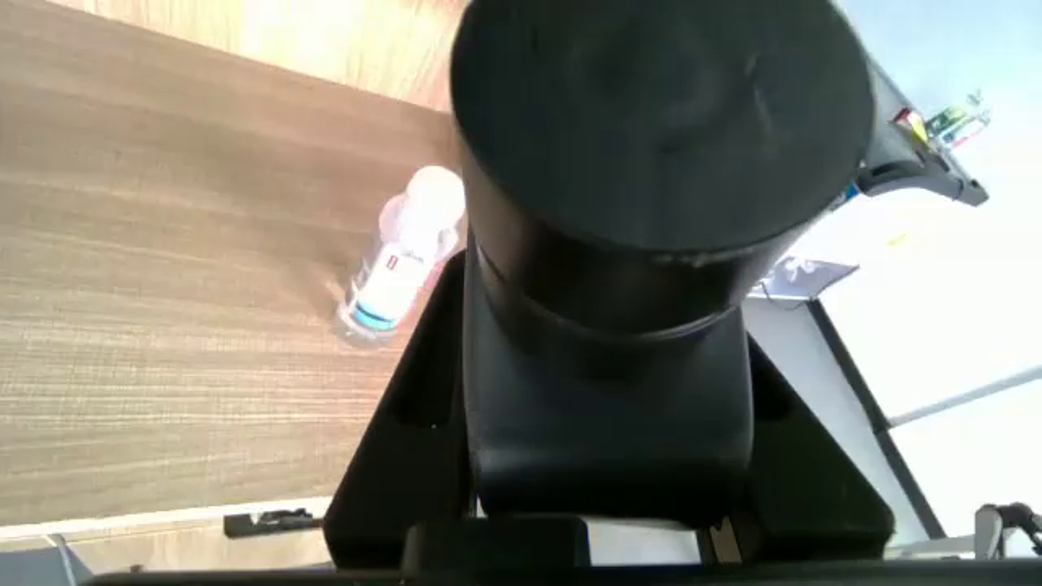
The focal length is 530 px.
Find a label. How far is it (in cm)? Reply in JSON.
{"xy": [399, 269], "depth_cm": 41.4}
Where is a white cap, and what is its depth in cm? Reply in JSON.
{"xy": [435, 202], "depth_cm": 38.3}
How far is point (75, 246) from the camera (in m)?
0.405
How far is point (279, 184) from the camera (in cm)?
52.6
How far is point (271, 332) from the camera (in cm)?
45.1
